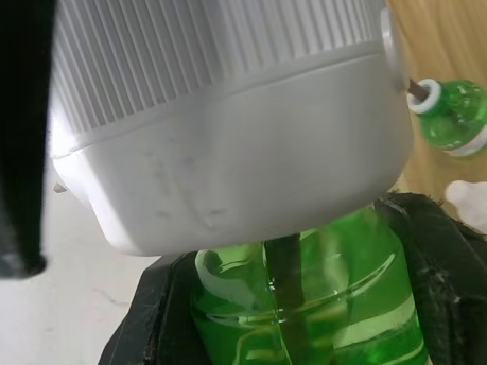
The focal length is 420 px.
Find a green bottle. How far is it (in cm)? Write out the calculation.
Pixel: (306, 317)
Edge pixels: (208, 351), (412, 297)
Span in the image = sqrt((412 - 208)**2 + (351 - 297)**2) = 211 px
Physical span ~ 3.7 cm
Distance from the camera = focal length * physical span / span in the image = 420 * 3.7 / 211 = 7.4 cm
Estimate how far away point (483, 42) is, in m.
0.357
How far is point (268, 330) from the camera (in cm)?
7.1
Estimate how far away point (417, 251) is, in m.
0.070
